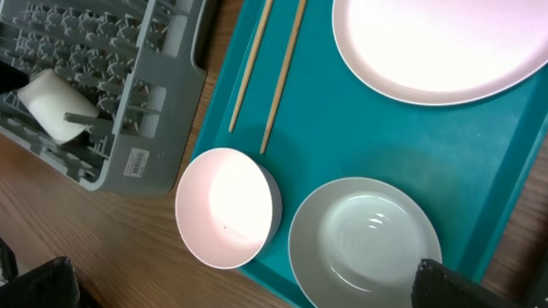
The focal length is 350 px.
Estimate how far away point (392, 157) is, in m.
0.317
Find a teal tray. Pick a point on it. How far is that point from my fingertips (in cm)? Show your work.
Where the fingertips would meet: pixel (241, 277), depth ≈ 9.5 cm
Teal tray: pixel (454, 153), depth ≈ 29.2 cm
Forward = object depth − fingertip depth = 29.2 − 9.5 = 19.7 cm
Right of the fingertips ≈ 17.7 cm
Down from the fingertips ≈ -3.0 cm
Straight-line distance = √(forward² + right² + down²) = √(19.7² + 17.7² + (-3.0)²) = 26.7 cm
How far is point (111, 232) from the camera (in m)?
0.508
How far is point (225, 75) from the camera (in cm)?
41.2
